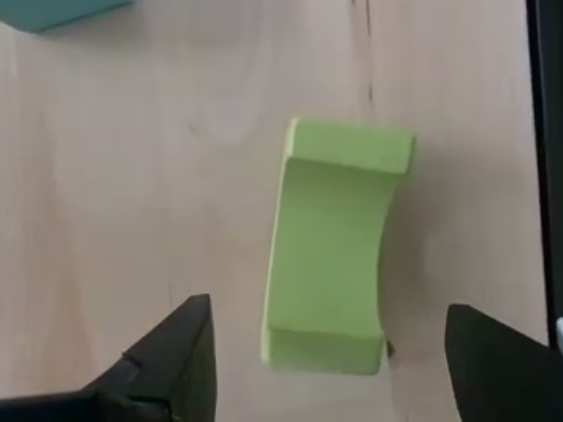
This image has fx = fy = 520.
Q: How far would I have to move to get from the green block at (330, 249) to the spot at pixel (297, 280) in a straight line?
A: 0.011 m.
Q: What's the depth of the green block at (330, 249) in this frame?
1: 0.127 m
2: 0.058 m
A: 1
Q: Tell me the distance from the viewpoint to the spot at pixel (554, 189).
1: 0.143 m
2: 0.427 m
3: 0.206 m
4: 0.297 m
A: 1
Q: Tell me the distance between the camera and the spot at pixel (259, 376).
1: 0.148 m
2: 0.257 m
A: 1
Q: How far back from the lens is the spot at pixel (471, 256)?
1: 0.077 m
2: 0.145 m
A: 2
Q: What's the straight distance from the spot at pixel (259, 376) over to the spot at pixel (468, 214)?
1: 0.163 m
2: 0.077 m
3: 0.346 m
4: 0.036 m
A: 2
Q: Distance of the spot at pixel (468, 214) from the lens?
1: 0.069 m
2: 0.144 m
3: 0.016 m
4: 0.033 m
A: 2
